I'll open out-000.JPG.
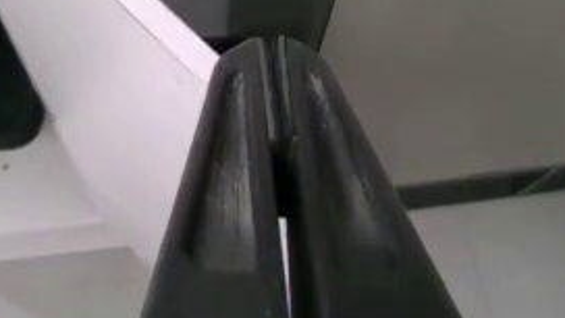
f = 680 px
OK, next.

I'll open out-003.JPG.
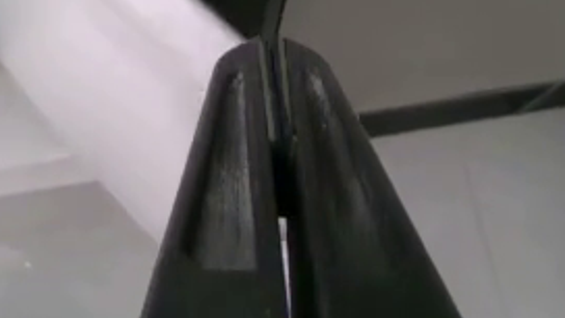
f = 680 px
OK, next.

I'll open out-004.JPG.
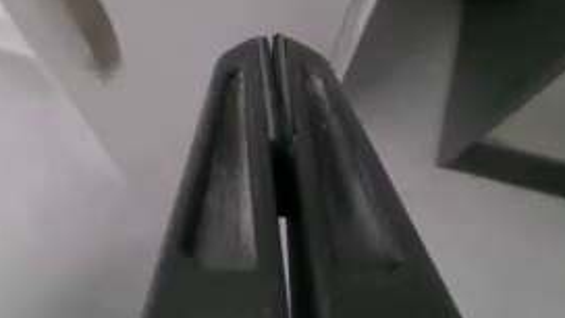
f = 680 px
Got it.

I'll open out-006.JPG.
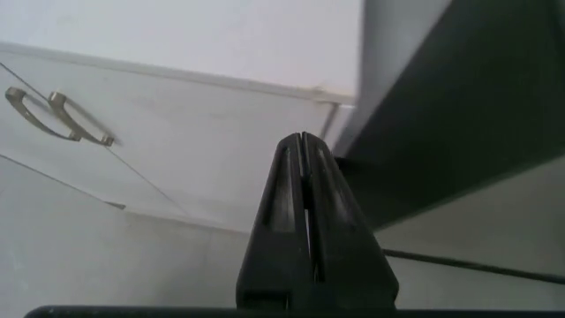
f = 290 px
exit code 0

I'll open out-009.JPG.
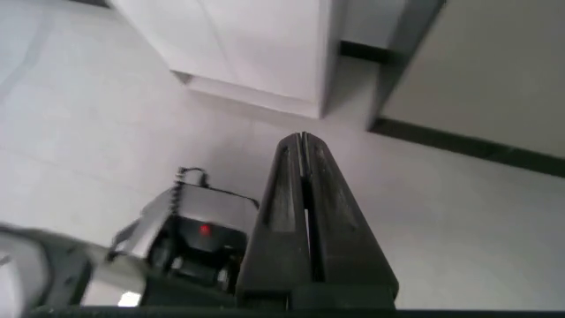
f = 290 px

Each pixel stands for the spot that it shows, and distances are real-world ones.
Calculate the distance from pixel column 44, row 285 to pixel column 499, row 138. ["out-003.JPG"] 69.9 cm
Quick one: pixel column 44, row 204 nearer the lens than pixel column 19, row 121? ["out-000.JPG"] Nope
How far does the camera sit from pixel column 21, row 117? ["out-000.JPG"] 67.6 cm
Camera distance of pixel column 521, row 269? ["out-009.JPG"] 101.1 cm
